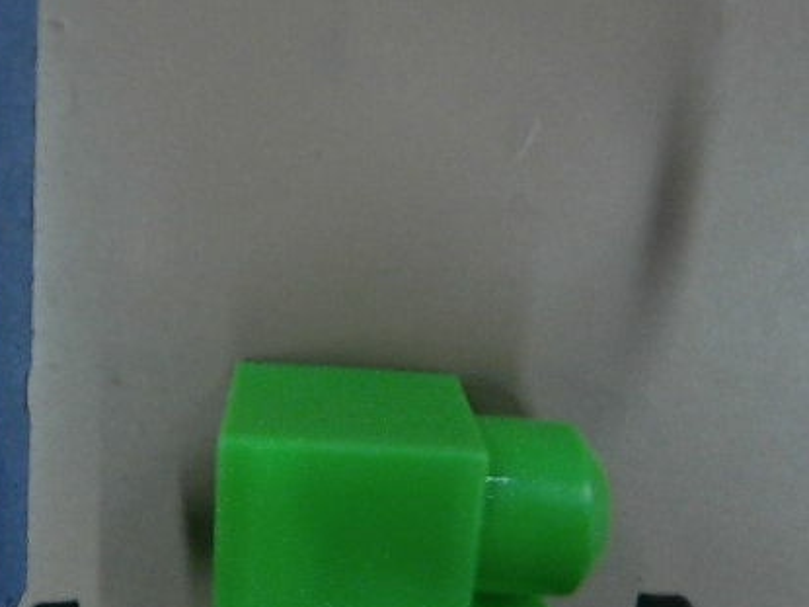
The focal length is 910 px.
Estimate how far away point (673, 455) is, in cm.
15.6
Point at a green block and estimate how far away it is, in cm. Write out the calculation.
Position in the image: (367, 492)
Edge pixels: (214, 561), (587, 569)
Size in the image = sqrt((587 - 214)^2 + (569 - 561)^2) = 373 px
Real size ≈ 5.4 cm
Depth = focal length * real size / size in the image = 910 * 5.4 / 373 = 13.2 cm
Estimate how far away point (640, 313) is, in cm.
14.9
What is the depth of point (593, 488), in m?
0.133
